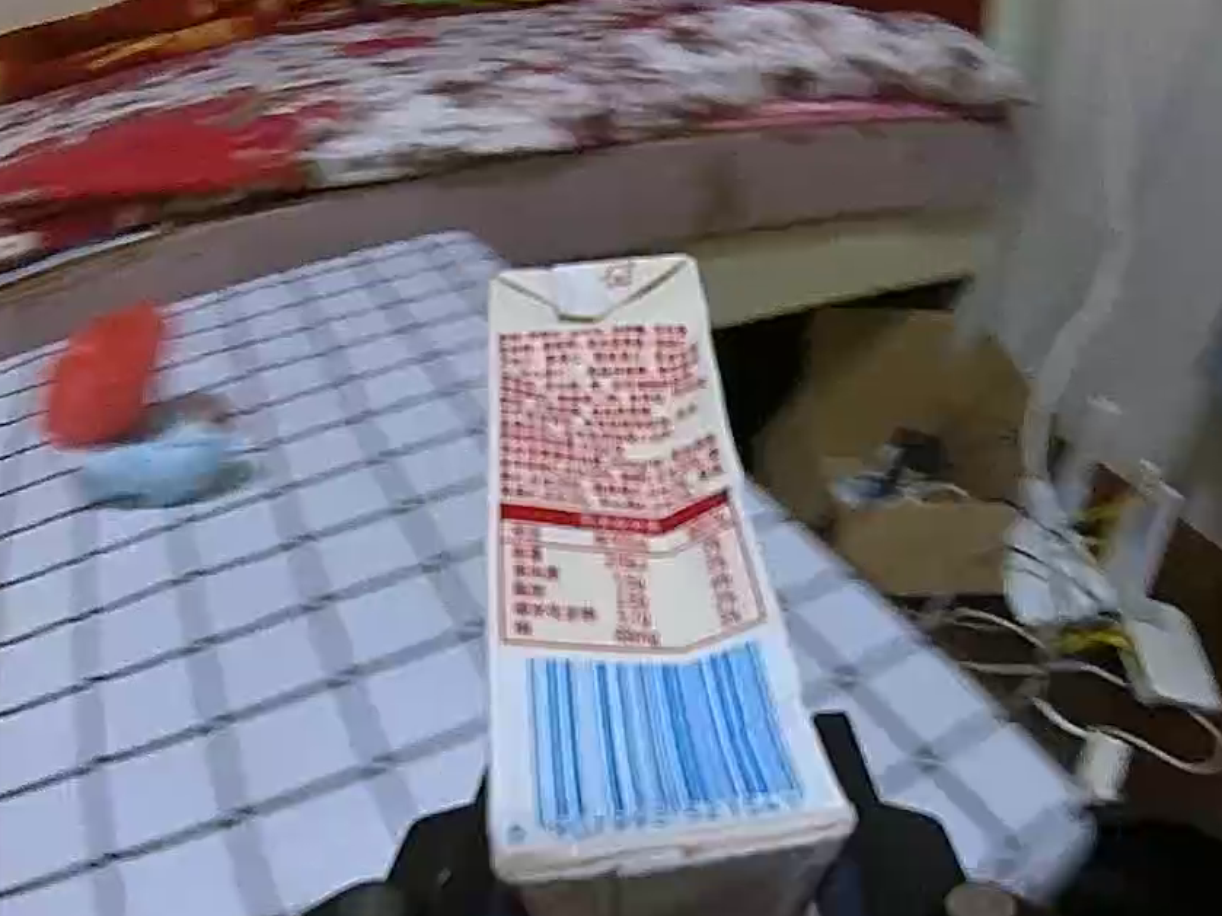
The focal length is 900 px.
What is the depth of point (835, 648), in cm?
28.0
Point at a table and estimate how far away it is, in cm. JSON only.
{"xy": [117, 829], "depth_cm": 21.5}
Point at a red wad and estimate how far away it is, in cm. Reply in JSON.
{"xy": [105, 374], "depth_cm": 31.0}
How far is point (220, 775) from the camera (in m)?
0.235
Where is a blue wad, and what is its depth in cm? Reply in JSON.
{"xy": [168, 472], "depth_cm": 32.5}
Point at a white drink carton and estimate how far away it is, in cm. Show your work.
Pixel: (634, 567)
Edges: (489, 632), (775, 603)
Apparent span = sqrt((775 - 489)^2 + (632 - 603)^2) = 287 px
Actual span: about 3.4 cm
Distance = focal length * actual span / apparent span = 900 * 3.4 / 287 = 10.7 cm
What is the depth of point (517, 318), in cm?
13.7
